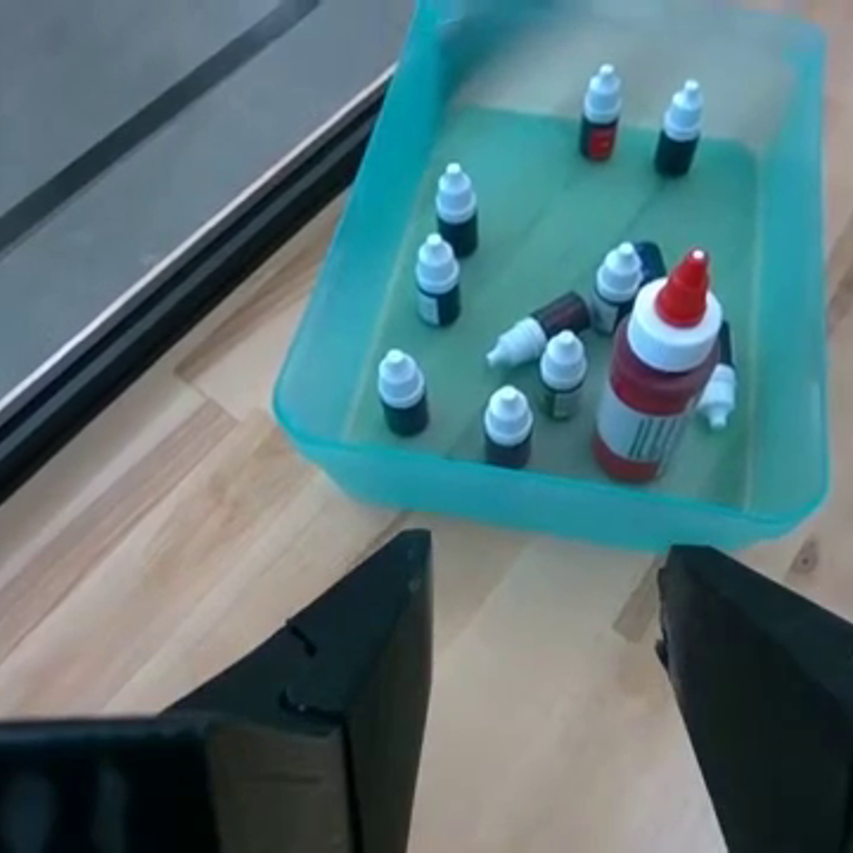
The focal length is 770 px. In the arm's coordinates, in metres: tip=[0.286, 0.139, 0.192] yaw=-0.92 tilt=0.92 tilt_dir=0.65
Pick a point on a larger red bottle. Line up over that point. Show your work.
Larger red bottle: at (664, 342)
Spot straight below the gripper: (515, 775)
Error right in the picture ≈ 0.045 m
Error up in the picture ≈ 0.107 m
Picture right, in the arm's axes = (cos(yaw), sin(yaw)) = (cos(-0.92), sin(-0.92)) = (0.606, -0.796)
Picture up, in the arm's axes = (-sin(yaw), cos(yaw)) = (0.796, 0.606)
Move = error right · picture right + error up · picture up = 0.045 · (0.606, -0.796) + 0.107 · (0.796, 0.606) = (0.112, 0.029) m
New position = tip + move = (0.286, 0.139) + (0.112, 0.029) = (0.398, 0.168) m
Length of the move = √(0.112² + 0.029²) = 0.116 m
Lined up before the move (within 0.02 m)? 0.116 ≥ 0.02, so no
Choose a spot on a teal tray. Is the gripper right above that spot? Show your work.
Teal tray: at (496, 62)
Spot straight below the gripper: (515, 775)
Error right in the picture ≈ -0.005 m
Error up in the picture ≈ 0.335 m
Picture right, in the arm's axes = (cos(yaw), sin(yaw)) = (cos(-0.92), sin(-0.92)) = (0.606, -0.796)
Picture up, in the arm's axes = (-sin(yaw), cos(yaw)) = (0.796, 0.606)
Move = error right · picture right + error up · picture up = -0.005 · (0.606, -0.796) + 0.335 · (0.796, 0.606) = (0.264, 0.207) m
New position = tip + move = (0.286, 0.139) + (0.264, 0.207) = (0.550, 0.346) m
Length of the move = √(0.264² + 0.207²) = 0.335 m
Lined up (within 0.02 m)? 0.335 ≥ 0.02, so no
